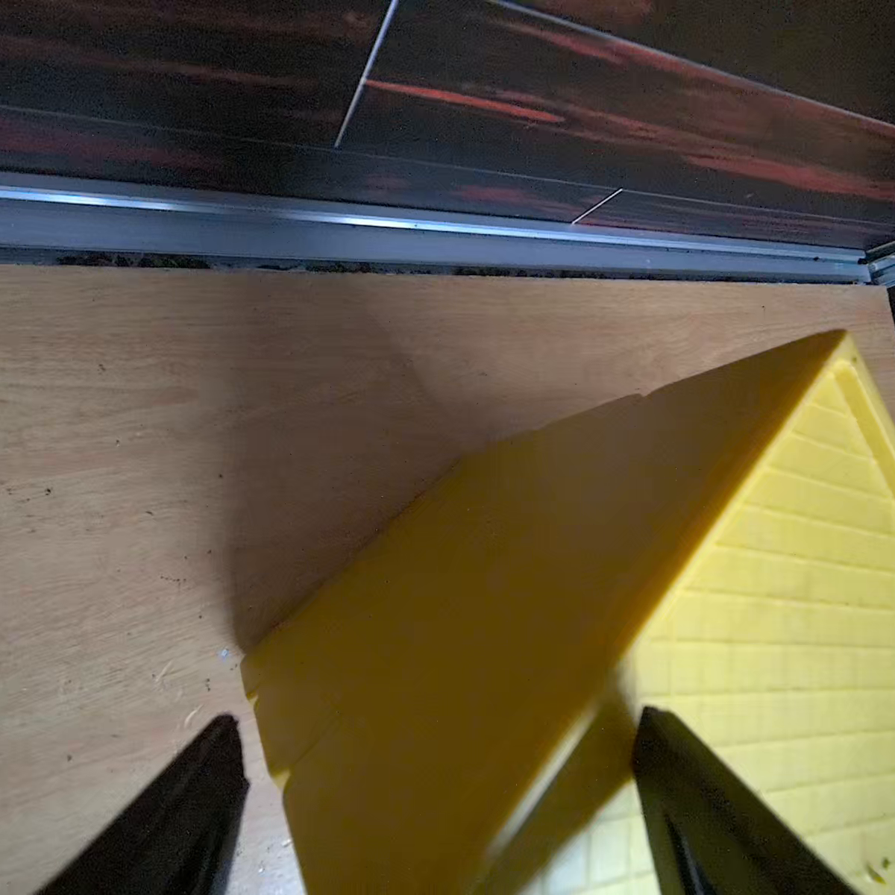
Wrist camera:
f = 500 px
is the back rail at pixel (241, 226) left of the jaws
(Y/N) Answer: Y
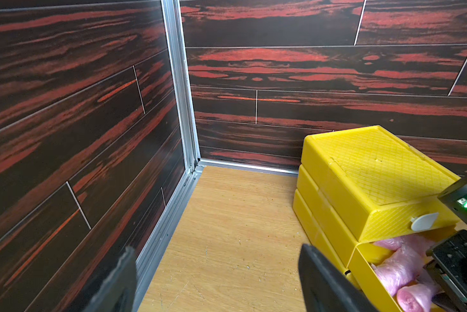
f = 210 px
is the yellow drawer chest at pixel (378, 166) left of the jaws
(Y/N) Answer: N
